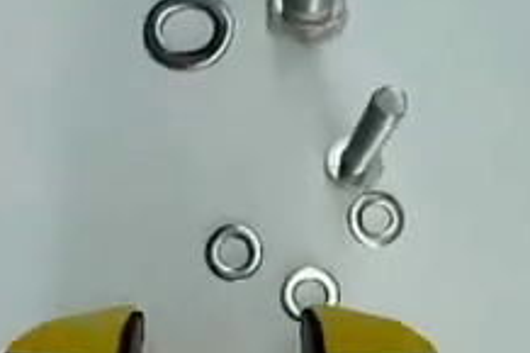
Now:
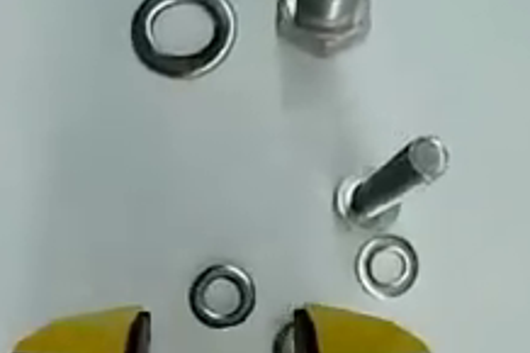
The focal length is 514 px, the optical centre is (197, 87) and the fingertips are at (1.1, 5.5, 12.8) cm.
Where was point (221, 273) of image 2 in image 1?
[232, 232]
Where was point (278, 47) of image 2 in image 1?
[270, 40]
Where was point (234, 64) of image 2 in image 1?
[232, 56]
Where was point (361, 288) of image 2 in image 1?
[354, 239]
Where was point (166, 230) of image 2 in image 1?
[180, 200]
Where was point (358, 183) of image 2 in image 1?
[344, 147]
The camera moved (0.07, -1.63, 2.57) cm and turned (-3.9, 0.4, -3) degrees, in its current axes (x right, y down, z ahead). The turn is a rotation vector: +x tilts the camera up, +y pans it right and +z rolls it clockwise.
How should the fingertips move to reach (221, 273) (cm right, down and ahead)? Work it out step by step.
In image 1: (232, 232)
Lens distortion: small
Corrected for the turn = (232, 232) rotated by (3.9, -0.4, 3) degrees = (221, 196)
Disparity in y = 196 − 273 = -77 px
Pixels from centre = 196 − 87 = 109 px
Depth = (focal length × move down − pixels from centre × move ahead) ÷ disparity = (514 × (-1.63) − 109 × 2.57) ÷ (-77) = (-837.82 − 280.13) ÷ (-77) = -1117.95 ÷ (-77) = 14.5 cm
Right of the camera ≈ 0.7 cm
Down from the camera ≈ 5.5 cm
From the fingertips = (right, down, depth) − fingertips = (0.7, 5.5, 14.5) − (1.1, 5.5, 12.8) = (-0.4, 0.0, 1.7) cm
If I closed now, would that point be between the fingertips? no
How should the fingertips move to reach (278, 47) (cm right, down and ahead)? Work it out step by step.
In image 1: (270, 40)
Lens distortion: small
Corrected for the turn = (270, 40) rotated by (3.9, -0.4, 3) degrees = (270, 8)
Disparity in y = 8 − 47 = -39 px
Pixels from centre = 8 − 87 = -79 px
Depth = (focal length × move down − pixels from centre × move ahead) ÷ disparity = (514 × (-1.63) − (-79) × 2.57) ÷ (-39) = (-837.82 − (-203.03)) ÷ (-39) = -634.79 ÷ (-39) = 16.3 cm
Right of the camera = (x − centre x) × depth ÷ focal length = (278 − 197) × 16.3 ÷ 514 = 2.6 cm
Down from the camera = (y − centre y) × depth ÷ focal length = (47 − 87) × 16.3 ÷ 514 = -1.3 cm
From the fingertips = (right, down, depth) − fingertips = (2.6, -1.3, 16.3) − (1.1, 5.5, 12.8) = (1.5, -6.8, 3.5) cm
If I closed now, would that point be between the fingertips? no
